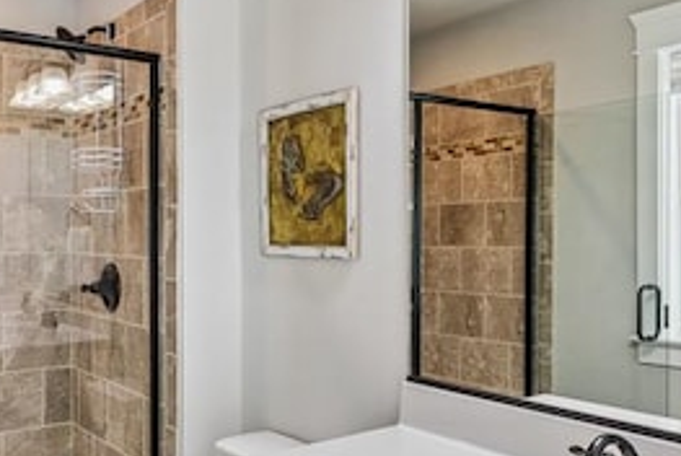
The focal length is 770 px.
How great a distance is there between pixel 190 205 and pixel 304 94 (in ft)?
1.65

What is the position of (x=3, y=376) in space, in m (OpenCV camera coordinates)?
(-1.17, 0.52, 2.56)

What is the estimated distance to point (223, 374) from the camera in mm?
2398

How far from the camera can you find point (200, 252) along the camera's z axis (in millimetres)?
2396

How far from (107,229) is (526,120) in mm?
1566

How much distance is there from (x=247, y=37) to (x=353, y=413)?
3.98ft

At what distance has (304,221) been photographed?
217cm

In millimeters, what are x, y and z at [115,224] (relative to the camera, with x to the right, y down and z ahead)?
(-783, -7, 2638)

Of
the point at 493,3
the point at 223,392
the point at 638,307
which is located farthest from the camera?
the point at 223,392

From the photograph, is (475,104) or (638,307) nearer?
(638,307)

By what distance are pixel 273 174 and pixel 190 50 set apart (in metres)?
0.48

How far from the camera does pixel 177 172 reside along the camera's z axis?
241 cm

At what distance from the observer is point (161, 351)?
8.02ft

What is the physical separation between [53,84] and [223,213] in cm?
80

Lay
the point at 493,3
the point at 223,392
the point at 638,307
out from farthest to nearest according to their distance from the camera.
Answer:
the point at 223,392
the point at 493,3
the point at 638,307

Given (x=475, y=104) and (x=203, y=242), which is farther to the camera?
(x=203, y=242)

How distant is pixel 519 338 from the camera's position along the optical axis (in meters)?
1.66

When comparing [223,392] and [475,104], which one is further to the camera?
[223,392]

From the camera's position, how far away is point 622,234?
1.49 m

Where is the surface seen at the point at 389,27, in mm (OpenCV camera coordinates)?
(114, -479, 1973)

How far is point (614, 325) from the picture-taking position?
1492 mm

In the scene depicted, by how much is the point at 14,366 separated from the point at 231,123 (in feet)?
3.72

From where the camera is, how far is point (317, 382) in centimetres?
214
